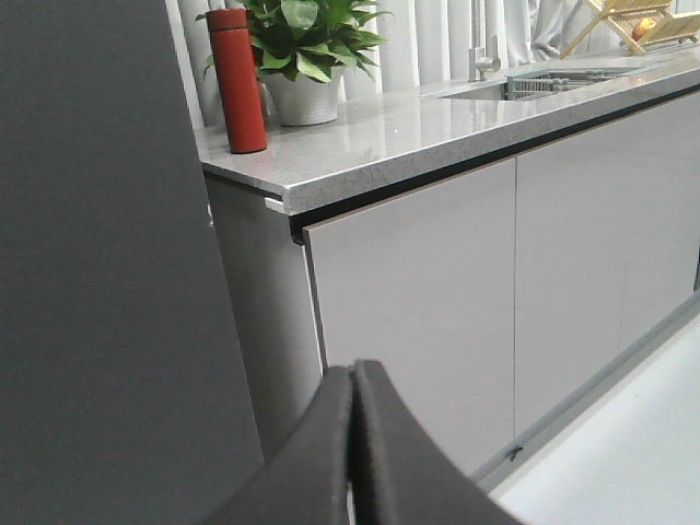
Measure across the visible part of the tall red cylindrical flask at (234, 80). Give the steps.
Physical span ≈ 6.0 cm
Edge pixels: (218, 83), (255, 77)
Span in pixels = √((255 − 218)² + (83 − 77)²) = 37 px
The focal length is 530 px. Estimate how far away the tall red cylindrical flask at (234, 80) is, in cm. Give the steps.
Distance = focal length × physical span / span in pixels = 530 × 6.0 / 37 = 85.9 cm
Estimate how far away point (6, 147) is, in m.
0.441
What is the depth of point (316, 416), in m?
0.090
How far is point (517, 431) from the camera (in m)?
1.252
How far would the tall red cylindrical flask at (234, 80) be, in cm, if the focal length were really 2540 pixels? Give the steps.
Distance = focal length × physical span / span in pixels = 2540 × 6.0 / 37 = 411.9 cm
